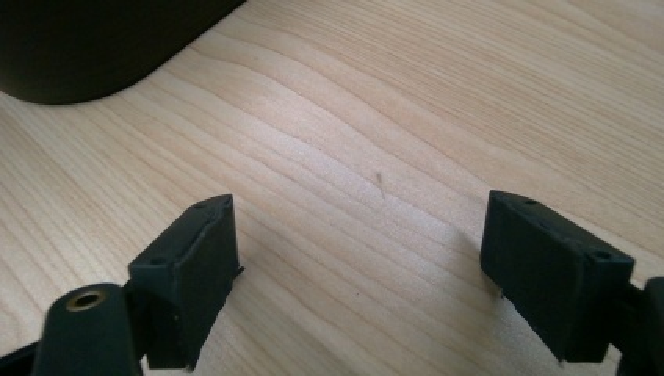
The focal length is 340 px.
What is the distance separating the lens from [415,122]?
0.128 meters

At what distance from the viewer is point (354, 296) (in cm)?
9.9

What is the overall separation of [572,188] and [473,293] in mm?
53

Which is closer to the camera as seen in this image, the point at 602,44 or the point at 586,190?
the point at 586,190

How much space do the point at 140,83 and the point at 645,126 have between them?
0.647 feet

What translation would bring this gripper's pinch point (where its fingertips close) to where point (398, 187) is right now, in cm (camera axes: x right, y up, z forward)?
(1.4, 0.7, 0.3)

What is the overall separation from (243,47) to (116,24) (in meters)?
0.047

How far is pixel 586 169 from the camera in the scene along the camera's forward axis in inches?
4.63

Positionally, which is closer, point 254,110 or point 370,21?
point 254,110

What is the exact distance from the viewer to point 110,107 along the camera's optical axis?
0.439ft

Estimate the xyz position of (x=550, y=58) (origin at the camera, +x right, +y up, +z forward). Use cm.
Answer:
(9.3, 5.5, 14.3)

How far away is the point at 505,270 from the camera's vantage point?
3.13 inches

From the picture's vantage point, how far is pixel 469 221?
0.109 meters

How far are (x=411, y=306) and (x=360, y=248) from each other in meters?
0.022

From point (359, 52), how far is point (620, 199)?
11.0 centimetres

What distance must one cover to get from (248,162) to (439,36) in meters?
0.101

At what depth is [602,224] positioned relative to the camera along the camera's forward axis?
0.108 m

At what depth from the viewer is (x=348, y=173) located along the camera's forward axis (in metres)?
0.118

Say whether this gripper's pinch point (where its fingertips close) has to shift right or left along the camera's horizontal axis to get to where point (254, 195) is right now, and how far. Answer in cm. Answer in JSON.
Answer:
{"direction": "left", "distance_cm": 3.5}

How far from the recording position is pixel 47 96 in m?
0.129

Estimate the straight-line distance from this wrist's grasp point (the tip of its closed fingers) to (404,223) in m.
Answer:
0.016

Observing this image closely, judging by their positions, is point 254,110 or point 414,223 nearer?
point 414,223

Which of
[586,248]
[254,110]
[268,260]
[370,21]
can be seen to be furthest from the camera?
[370,21]

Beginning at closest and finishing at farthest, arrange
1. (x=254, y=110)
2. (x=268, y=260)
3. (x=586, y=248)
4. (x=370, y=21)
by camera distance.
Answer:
(x=586, y=248), (x=268, y=260), (x=254, y=110), (x=370, y=21)

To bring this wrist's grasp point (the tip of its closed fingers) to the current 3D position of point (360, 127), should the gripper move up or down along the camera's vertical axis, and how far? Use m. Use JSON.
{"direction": "up", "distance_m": 0.029}

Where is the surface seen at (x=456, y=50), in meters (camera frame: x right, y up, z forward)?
(0.054, 0.059, 0.146)

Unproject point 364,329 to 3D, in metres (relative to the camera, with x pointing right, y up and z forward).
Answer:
(0.009, -0.040, 0.095)
